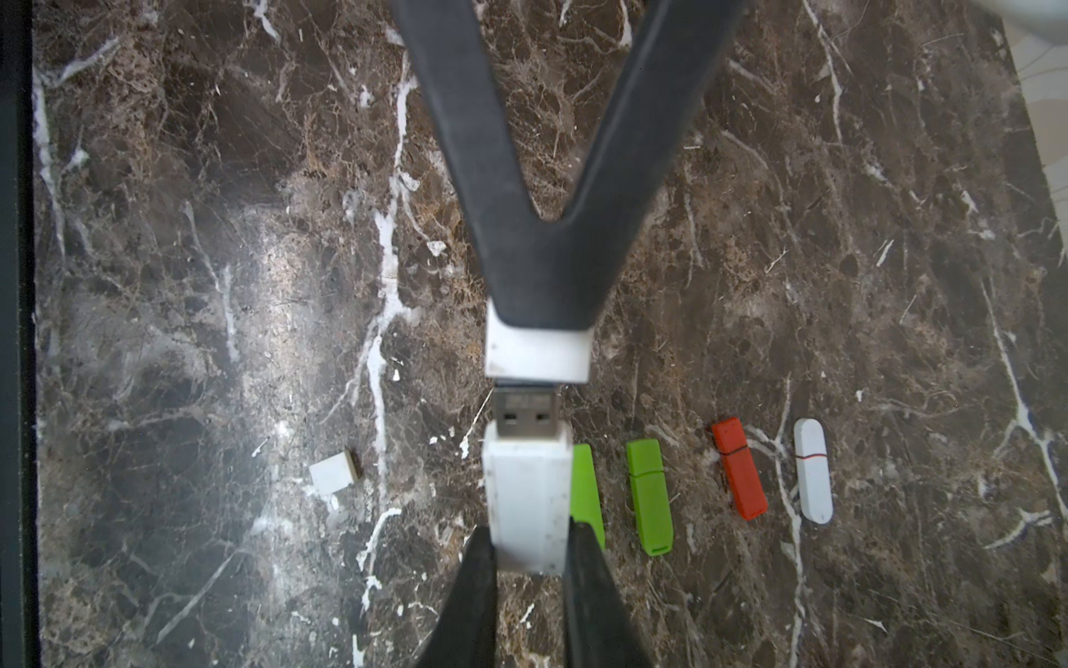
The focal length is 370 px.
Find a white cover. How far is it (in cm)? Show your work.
Position in the image: (537, 359)
Edges: (486, 338), (592, 346)
Apparent size = √((592 - 486)² + (346 - 338)²) = 106 px
True size ≈ 1.7 cm
Depth = focal length × true size / apparent size = 370 × 1.7 / 106 = 5.9 cm
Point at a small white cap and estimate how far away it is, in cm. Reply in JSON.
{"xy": [331, 470], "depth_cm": 18.8}
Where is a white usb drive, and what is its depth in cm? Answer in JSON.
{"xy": [524, 491], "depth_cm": 7.9}
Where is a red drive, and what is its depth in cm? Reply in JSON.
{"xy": [738, 467], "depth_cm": 22.7}
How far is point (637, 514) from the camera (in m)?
0.216
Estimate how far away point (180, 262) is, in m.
0.193
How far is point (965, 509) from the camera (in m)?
0.265
